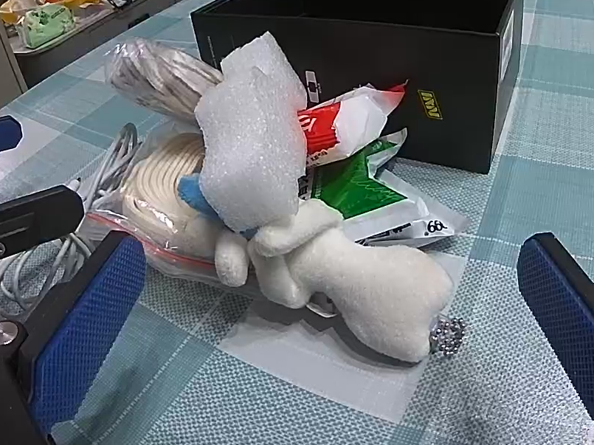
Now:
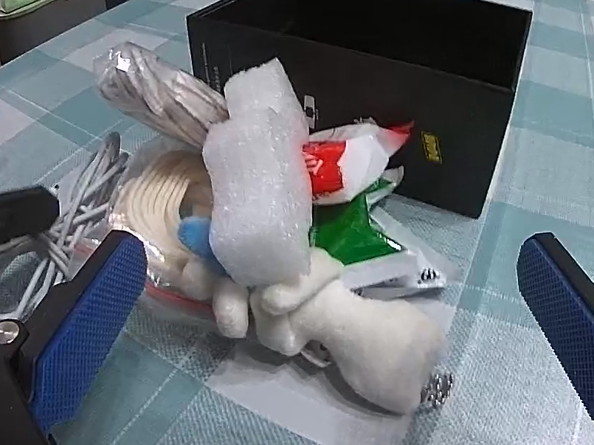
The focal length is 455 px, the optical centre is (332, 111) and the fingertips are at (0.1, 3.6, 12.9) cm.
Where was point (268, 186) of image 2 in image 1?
[251, 132]
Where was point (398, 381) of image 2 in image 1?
[403, 328]
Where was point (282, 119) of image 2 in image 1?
[271, 81]
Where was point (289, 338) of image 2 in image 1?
[291, 288]
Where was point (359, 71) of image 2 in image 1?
[354, 43]
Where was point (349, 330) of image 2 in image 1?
[349, 277]
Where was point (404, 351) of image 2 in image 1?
[407, 296]
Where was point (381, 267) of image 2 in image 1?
[384, 218]
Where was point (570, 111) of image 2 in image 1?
[580, 69]
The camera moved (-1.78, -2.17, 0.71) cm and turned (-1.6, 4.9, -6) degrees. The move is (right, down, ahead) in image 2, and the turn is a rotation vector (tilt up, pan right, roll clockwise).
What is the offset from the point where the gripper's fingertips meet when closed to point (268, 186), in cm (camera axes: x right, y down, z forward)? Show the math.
Same point in image 1: (251, 132)
Lens distortion: small
With the camera's turn undone = (251, 132) rotated by (1.6, -4.9, 6) degrees = (209, 109)
Disparity in y = 109 - 186 = -77 px
Pixels from centre = 109 - 111 = -2 px
Depth = (focal length * move down - pixels from centre * move ahead) / disparity = (455 * (-2.17) - (-2) * 0.71) / (-77) = (-987.35 - (-1.42)) / (-77) = -985.93 / (-77) = 12.8 cm
Right of the camera = (x - centre x) * depth / focal length = (268 - 332) * 12.8 / 455 = -1.8 cm
Down from the camera = (y - centre y) * depth / focal length = (186 - 111) * 12.8 / 455 = 2.1 cm
Offset = (right, down, depth) - fingertips = (-1.8, 2.1, 12.8) - (0.1, 3.6, 12.9) = (-1.9, -1.5, -0.1) cm
Would the fingertips close on that exact spot? maybe
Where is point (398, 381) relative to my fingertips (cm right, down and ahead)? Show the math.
Same point in image 1: (403, 328)
Lens distortion: too large to triangulate
Depth: about 12.7 cm
Right of the camera: about 2.1 cm
Down from the camera: about 8.8 cm
Offset = (right, down, depth) - fingertips = (2.1, 8.8, 12.7) - (0.1, 3.6, 12.9) = (2.0, 5.2, -0.2) cm
Would the fingertips close on that exact spot? no
